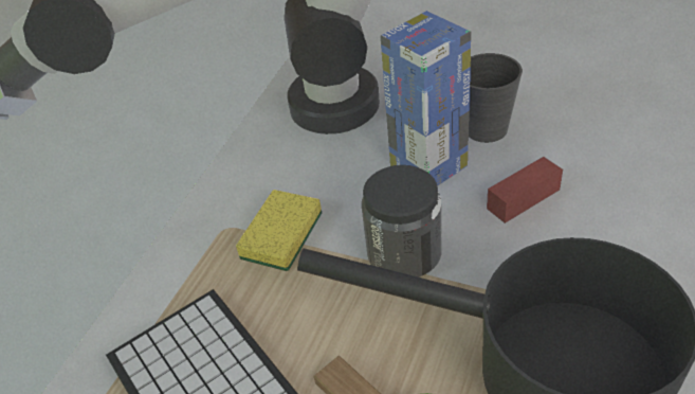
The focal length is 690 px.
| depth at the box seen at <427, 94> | 741 mm |
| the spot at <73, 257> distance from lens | 1846 mm |
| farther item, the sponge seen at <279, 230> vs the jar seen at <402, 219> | the sponge |
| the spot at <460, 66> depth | 752 mm |
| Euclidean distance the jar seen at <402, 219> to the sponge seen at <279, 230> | 170 mm |
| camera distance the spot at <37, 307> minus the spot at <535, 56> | 710 mm |
